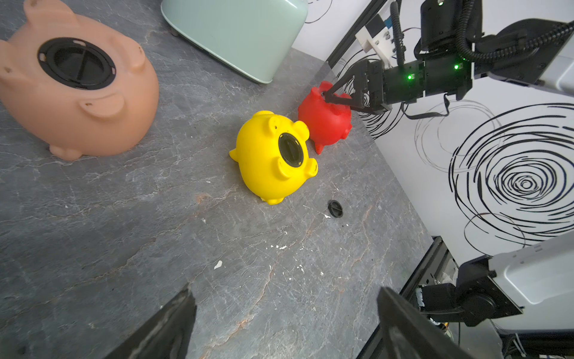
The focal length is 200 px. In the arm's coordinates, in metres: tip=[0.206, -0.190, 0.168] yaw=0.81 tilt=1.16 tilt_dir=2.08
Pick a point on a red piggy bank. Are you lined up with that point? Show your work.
Red piggy bank: pixel (326, 117)
Where the gripper would land if it went straight down: (194, 313)
Offset right in the image ≈ 0.159 m
Offset up in the image ≈ 0.316 m
Image right, in the arm's axes = (cos(yaw), sin(yaw)) = (cos(0.81), sin(0.81)) = (0.689, 0.724)
Image up, in the arm's axes = (-sin(yaw), cos(yaw)) = (-0.724, 0.689)
Move = offset right × image right + offset up × image up = 0.159 × (0.689, 0.724) + 0.316 × (-0.724, 0.689) = (-0.119, 0.333) m
Target = tip + move = (0.206, -0.190) + (-0.119, 0.333) = (0.087, 0.143) m
Distance to move = √((-0.119)² + 0.333²) = 0.354 m
Lined up (within 0.02 m)? 0.354 ≥ 0.02, so no
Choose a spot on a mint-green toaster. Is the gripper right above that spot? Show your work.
Mint-green toaster: pixel (248, 31)
Where the gripper would land if it went straight down: (194, 313)
Offset right in the image ≈ -0.027 m (measured parallel to the ground, though from here the point appears right of the landing spot)
Offset up in the image ≈ 0.393 m
Image right, in the arm's axes = (cos(yaw), sin(yaw)) = (cos(0.81), sin(0.81)) = (0.689, 0.724)
Image up, in the arm's axes = (-sin(yaw), cos(yaw)) = (-0.724, 0.689)
Move = offset right × image right + offset up × image up = -0.027 × (0.689, 0.724) + 0.393 × (-0.724, 0.689) = (-0.303, 0.251) m
Target = tip + move = (0.206, -0.190) + (-0.303, 0.251) = (-0.097, 0.061) m
Distance to move = √((-0.303)² + 0.251²) = 0.393 m
Lined up (within 0.02 m)? 0.393 ≥ 0.02, so no
